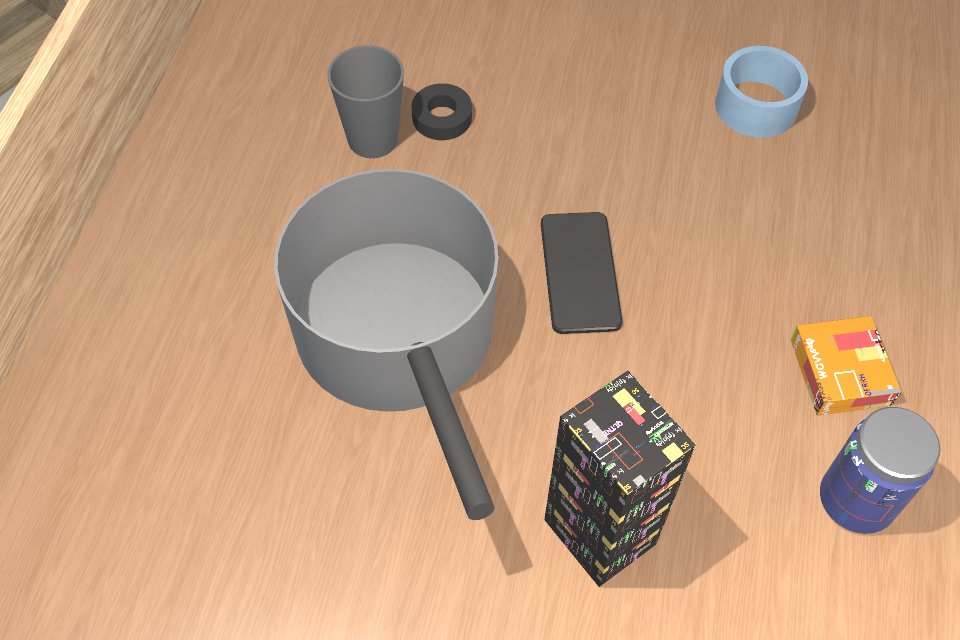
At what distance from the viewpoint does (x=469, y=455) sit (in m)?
0.880

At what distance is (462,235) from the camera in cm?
109.2

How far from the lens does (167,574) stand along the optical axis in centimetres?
96.6

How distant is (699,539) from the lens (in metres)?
0.987

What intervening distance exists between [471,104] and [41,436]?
1.830ft

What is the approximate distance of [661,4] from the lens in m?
1.342

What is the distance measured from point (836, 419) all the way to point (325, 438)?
18.75 inches

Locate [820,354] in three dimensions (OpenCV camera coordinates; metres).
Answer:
(0.320, 0.032, 1.055)

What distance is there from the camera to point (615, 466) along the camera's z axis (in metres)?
0.802

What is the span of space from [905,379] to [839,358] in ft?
0.248

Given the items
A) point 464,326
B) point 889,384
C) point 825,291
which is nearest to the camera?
point 464,326

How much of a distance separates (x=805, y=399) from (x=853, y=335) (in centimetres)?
7.7

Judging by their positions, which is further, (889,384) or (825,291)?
(825,291)

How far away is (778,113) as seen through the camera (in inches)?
47.31

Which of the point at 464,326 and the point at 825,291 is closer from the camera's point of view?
the point at 464,326

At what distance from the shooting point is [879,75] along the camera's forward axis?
1284 mm

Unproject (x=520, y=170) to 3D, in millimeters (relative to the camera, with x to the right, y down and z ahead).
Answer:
(43, -160, 1205)
